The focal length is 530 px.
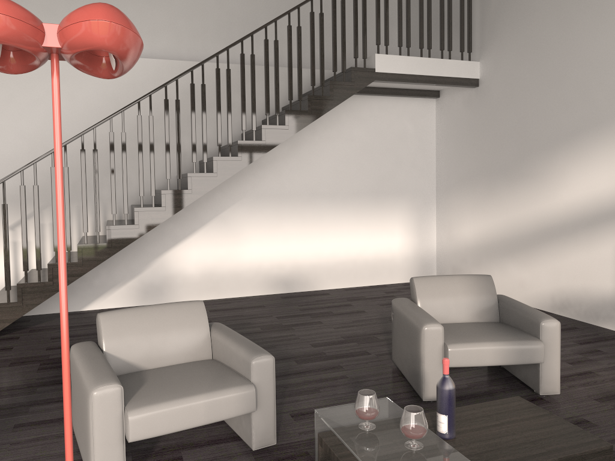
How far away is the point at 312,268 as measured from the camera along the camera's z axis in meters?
7.26

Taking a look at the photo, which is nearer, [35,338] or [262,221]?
[35,338]

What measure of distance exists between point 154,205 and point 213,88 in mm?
1915

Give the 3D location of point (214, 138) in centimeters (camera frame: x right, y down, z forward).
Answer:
(-117, -91, 674)

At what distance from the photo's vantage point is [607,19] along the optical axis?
509 cm

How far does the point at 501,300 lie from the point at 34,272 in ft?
15.8

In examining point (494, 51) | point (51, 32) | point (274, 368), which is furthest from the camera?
point (494, 51)

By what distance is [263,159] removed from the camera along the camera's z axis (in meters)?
6.97

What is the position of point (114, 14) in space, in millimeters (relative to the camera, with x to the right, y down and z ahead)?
(-359, -363, 988)

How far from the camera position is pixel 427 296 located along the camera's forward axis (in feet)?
13.3

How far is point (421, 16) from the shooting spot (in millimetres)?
6561

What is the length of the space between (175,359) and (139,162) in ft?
9.36

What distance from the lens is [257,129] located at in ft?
20.0

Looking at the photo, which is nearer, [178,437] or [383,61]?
[178,437]

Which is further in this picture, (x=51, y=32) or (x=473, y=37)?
(x=473, y=37)

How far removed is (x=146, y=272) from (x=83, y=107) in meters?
2.09

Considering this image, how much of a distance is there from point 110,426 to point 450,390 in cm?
158

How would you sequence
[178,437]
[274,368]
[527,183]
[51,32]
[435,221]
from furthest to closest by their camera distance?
1. [435,221]
2. [527,183]
3. [178,437]
4. [274,368]
5. [51,32]

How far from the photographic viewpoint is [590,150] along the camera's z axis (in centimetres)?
531

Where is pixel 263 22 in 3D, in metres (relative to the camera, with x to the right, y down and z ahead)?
(-0.66, -2.79, 7.91)

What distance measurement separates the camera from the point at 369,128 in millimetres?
7468

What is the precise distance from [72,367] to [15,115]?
4095mm

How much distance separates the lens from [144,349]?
3115 millimetres
